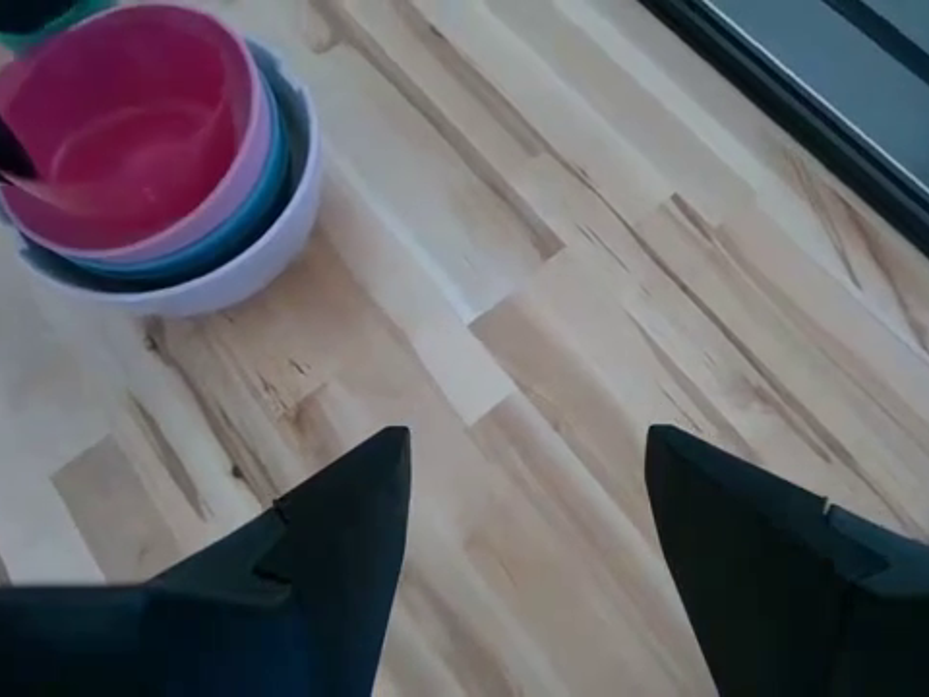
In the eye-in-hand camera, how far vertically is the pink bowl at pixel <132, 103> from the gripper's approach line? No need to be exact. Shift 6 centimetres up to line up.
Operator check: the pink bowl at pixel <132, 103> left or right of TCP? Going by the photo, left.
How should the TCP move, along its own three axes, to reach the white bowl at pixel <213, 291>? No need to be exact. Go 15 centimetres left, 3 centimetres down and 23 centimetres forward.
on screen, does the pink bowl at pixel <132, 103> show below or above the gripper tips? The pink bowl at pixel <132, 103> appears above the gripper tips in the frame.
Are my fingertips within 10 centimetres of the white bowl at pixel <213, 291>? no
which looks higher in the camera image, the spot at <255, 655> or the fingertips In the camera image, the fingertips appear higher than the spot at <255, 655>.
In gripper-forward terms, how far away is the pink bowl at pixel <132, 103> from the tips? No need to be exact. About 31 centimetres along the axis.
